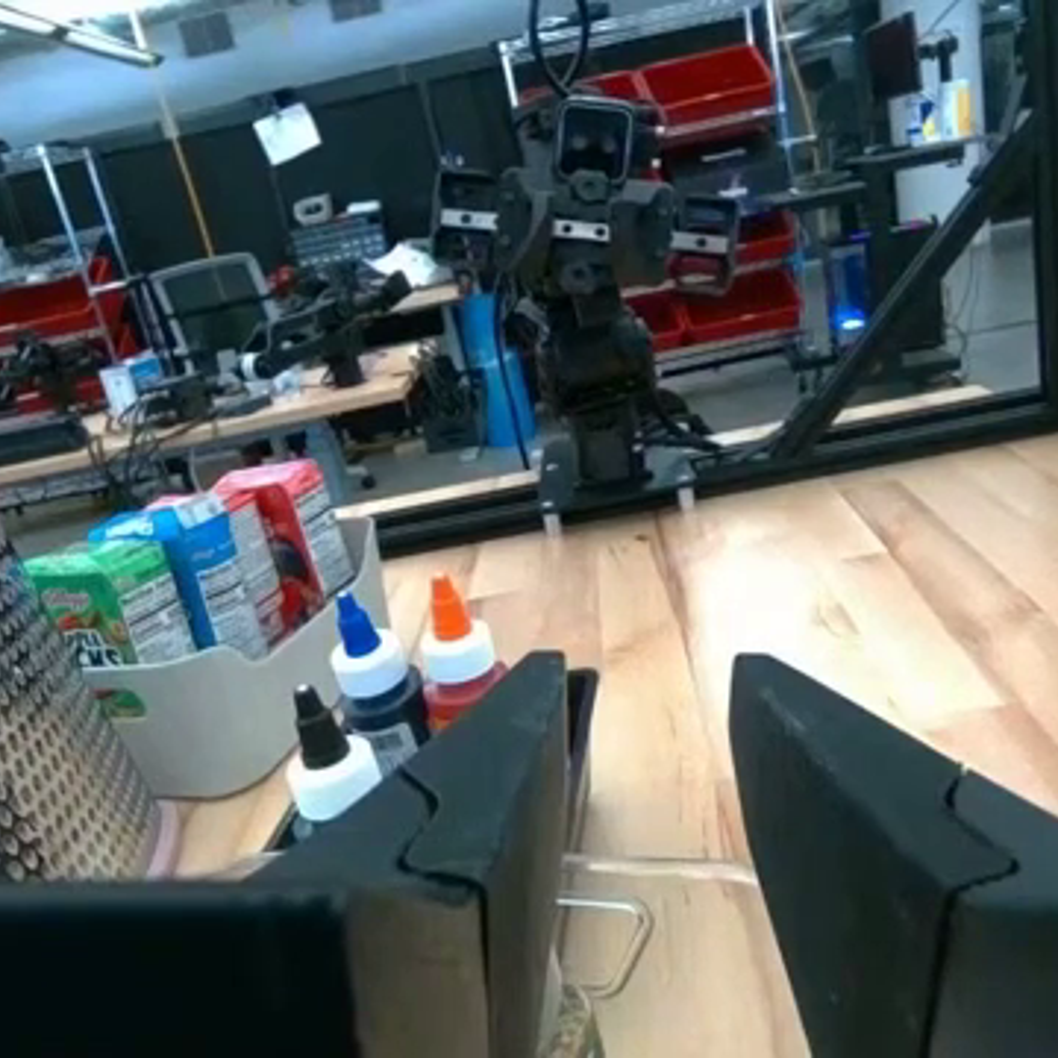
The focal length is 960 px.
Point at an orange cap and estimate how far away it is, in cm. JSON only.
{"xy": [445, 603], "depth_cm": 36.4}
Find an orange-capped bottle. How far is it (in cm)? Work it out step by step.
Location: (462, 665)
Opposite edges: (424, 654), (495, 650)
Span in the image = √((495 − 424)² + (654 − 650)²) = 71 px
True span ≈ 2.7 cm
Depth = focal length × true span ÷ span in the image = 960 × 2.7 ÷ 71 = 36.5 cm
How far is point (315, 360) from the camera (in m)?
2.261
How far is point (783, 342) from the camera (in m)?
4.750
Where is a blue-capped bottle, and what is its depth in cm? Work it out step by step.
Location: (386, 706)
Opposite edges: (343, 699), (404, 657)
Span in the image = √((404 − 343)² + (699 − 657)²) = 74 px
True span ≈ 2.8 cm
Depth = focal length × true span ÷ span in the image = 960 × 2.8 ÷ 74 = 36.3 cm
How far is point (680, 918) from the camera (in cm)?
34.2
